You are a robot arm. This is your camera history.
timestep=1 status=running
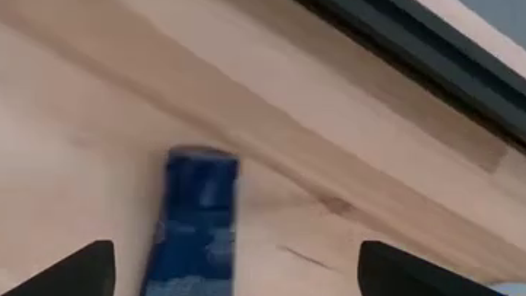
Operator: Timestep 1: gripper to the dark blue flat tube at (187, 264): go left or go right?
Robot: left
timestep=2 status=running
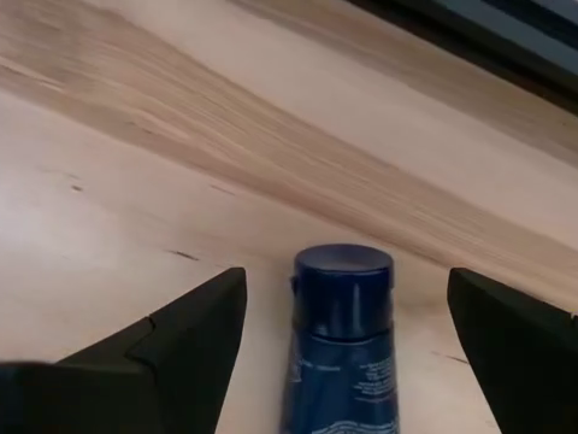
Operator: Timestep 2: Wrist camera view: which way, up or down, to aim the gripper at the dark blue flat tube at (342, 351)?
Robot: down
